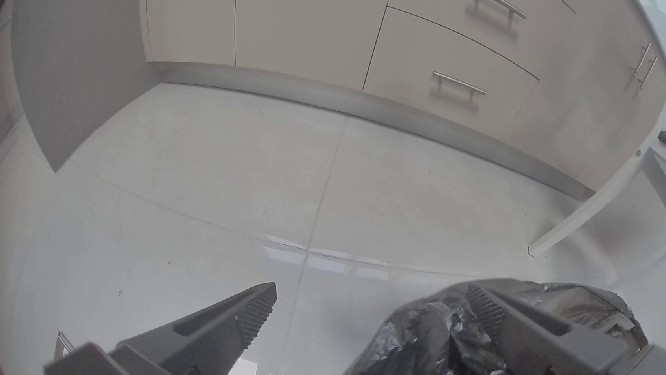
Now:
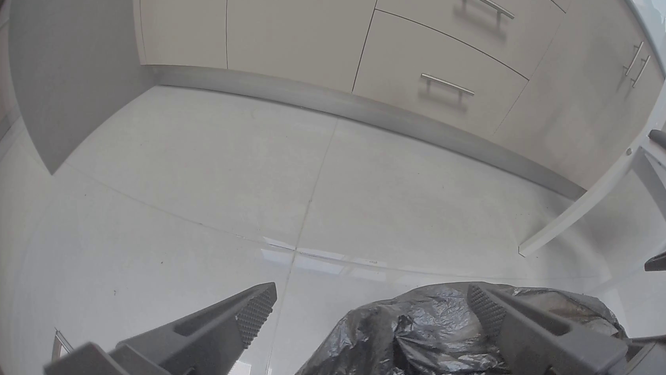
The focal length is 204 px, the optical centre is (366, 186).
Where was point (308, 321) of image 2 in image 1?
[321, 322]
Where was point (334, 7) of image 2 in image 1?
[345, 4]
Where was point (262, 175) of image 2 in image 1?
[272, 173]
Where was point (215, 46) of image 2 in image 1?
[224, 42]
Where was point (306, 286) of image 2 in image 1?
[319, 286]
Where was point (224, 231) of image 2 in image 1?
[235, 230]
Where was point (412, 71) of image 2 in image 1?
[423, 70]
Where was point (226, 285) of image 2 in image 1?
[237, 285]
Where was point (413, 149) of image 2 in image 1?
[423, 148]
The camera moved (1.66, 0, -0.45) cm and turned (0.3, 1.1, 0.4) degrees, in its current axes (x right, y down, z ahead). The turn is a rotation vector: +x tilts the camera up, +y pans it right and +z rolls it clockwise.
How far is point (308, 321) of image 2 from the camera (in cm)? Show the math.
Same point in image 1: (321, 322)
Lens distortion: too large to triangulate
Depth ≈ 25.2 cm
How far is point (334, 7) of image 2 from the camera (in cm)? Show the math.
Same point in image 1: (345, 4)
Lens distortion: too large to triangulate
Depth ≈ 37.0 cm
